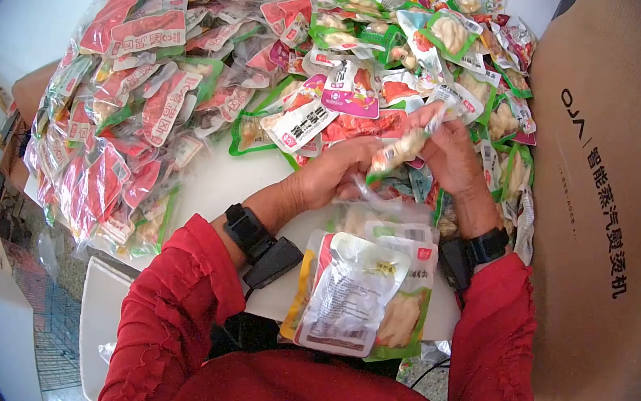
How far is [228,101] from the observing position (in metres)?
0.344

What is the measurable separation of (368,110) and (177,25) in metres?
0.348

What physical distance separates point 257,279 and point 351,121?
23.7 centimetres

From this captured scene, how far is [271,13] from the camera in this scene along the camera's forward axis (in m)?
0.365

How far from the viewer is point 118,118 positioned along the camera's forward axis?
0.885ft

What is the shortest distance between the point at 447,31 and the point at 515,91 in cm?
15.8

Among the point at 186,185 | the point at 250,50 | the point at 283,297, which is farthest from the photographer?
the point at 250,50

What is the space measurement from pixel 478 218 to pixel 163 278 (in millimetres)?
369

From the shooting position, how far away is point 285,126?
0.330 metres

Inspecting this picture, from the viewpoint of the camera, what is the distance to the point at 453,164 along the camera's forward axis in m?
0.255

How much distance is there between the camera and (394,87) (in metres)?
0.334

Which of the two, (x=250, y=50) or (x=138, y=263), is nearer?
(x=138, y=263)

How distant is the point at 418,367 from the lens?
0.884 m

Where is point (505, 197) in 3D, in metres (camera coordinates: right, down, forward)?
(0.288, -0.003, 0.310)

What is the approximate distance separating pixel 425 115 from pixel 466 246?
6.67 inches

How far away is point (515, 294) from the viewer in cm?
22.4

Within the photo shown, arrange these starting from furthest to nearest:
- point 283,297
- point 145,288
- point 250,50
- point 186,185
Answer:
point 250,50 → point 186,185 → point 283,297 → point 145,288

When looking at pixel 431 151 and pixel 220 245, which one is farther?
pixel 431 151

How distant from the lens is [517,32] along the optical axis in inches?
11.63

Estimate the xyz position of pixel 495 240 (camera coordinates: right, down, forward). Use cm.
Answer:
(21.8, 5.1, 25.3)

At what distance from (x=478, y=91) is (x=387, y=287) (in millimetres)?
331

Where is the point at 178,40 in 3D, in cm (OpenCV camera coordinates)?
(-23.3, -25.7, 29.4)
